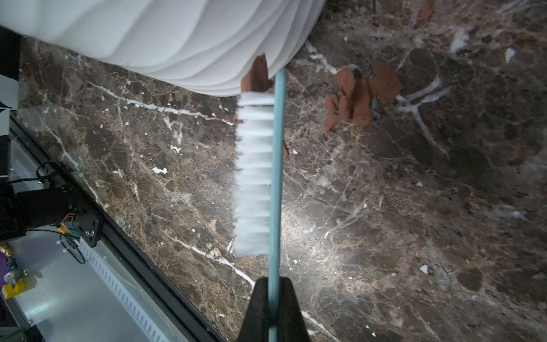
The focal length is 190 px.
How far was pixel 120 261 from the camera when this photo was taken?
343 millimetres

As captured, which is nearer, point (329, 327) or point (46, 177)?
point (329, 327)

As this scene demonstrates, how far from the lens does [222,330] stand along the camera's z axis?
0.867ft

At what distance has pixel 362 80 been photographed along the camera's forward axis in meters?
0.165

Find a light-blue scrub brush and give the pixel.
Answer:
(254, 177)

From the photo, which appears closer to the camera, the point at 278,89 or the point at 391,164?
the point at 278,89

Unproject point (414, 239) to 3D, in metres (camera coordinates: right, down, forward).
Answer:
(0.125, 0.052, 0.166)

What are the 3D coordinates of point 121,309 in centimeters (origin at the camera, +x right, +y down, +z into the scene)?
(-27.7, 23.2, 35.5)

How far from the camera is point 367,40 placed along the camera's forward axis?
6.49 inches

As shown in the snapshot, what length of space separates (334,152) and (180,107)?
20.2 centimetres

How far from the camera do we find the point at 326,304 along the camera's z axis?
202 mm

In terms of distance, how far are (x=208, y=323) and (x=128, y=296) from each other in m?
0.177

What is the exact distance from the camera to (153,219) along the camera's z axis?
29.6cm

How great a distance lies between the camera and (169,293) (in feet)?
0.979

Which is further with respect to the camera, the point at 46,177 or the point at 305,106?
the point at 46,177

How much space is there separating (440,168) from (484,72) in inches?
2.69

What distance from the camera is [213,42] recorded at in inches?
4.12

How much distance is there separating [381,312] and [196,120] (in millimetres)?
280
